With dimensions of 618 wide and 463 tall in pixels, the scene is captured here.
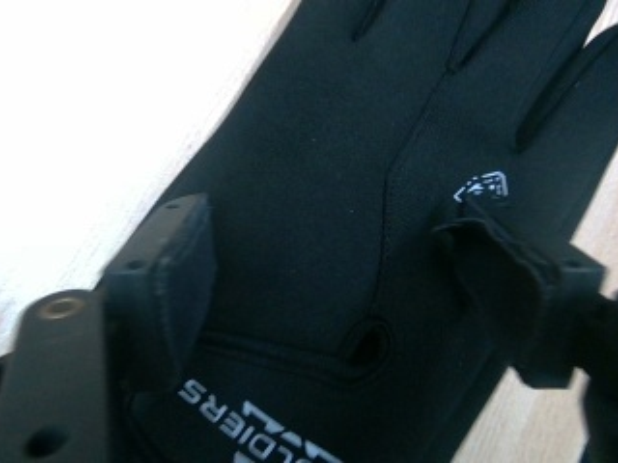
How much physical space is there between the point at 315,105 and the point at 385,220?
33 mm

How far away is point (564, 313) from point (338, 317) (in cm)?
4.8

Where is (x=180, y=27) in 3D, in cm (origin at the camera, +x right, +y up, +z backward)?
(-3.9, 6.3, -12.8)

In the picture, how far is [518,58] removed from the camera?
11.6 cm

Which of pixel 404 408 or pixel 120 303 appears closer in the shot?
pixel 120 303

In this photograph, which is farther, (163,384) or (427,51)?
(427,51)

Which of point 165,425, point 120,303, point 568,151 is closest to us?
point 120,303

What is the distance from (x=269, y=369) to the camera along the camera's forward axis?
0.097 m

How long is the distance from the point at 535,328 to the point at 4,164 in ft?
0.446

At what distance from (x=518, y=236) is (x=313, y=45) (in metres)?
0.067

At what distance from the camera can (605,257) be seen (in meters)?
0.141

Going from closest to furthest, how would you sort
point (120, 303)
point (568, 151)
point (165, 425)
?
1. point (120, 303)
2. point (165, 425)
3. point (568, 151)

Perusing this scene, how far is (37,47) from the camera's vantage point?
4.76 inches

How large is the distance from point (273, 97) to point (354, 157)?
25 millimetres

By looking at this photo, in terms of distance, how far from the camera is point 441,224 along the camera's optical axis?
0.105m

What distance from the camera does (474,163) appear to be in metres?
0.109

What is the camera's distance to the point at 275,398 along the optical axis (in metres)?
0.097

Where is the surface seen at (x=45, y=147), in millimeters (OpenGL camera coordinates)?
(-75, 24, -118)

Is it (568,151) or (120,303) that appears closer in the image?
(120,303)

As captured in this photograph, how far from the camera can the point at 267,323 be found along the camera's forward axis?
99 mm

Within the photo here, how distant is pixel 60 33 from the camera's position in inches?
4.82

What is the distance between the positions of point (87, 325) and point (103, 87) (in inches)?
3.37

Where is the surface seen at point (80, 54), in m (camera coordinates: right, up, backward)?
(-0.068, 0.052, -0.123)
